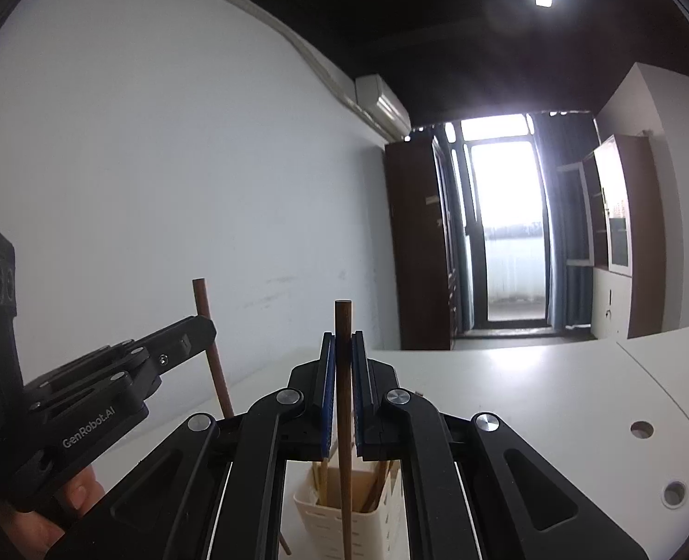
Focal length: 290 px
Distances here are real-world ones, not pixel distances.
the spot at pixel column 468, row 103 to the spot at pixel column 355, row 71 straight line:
1.269 metres.
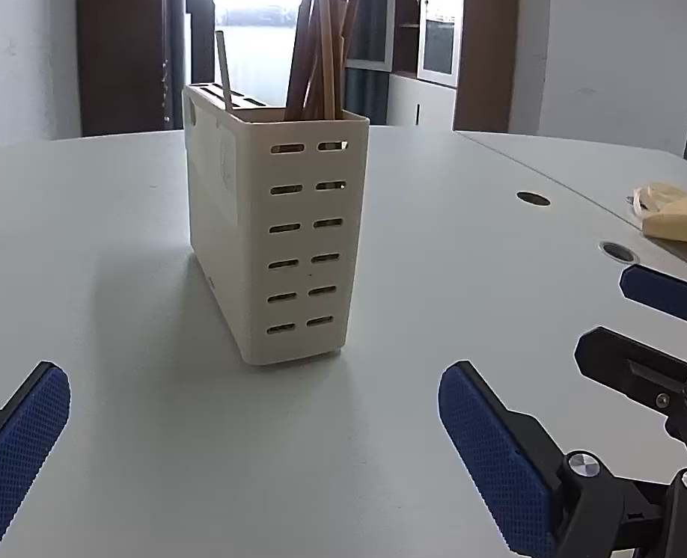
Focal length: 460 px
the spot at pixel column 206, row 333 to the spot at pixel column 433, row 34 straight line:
2.483 metres.
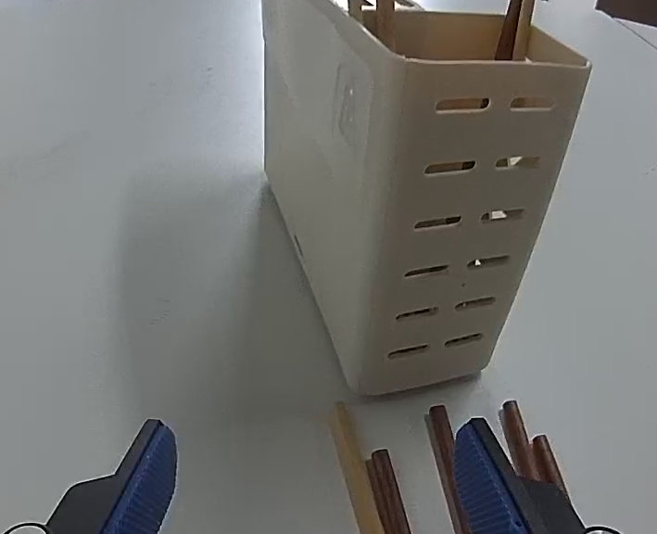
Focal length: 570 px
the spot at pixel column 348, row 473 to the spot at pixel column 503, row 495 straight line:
0.151 metres.
